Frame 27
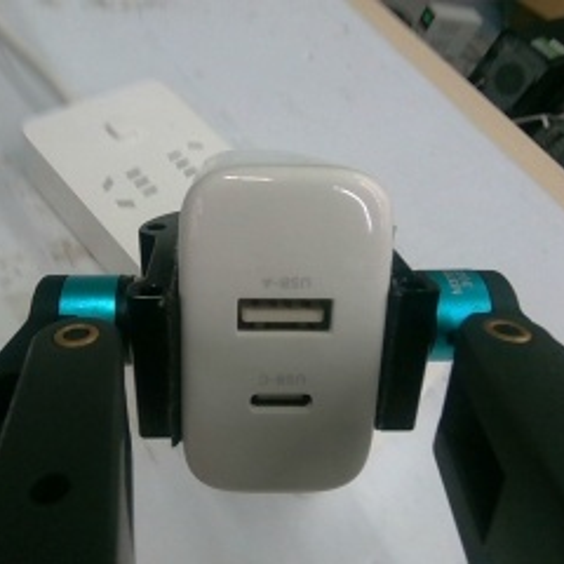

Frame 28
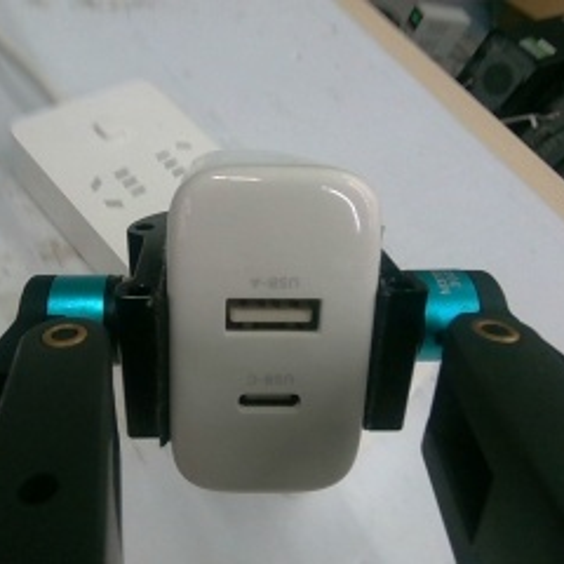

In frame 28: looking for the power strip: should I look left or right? left
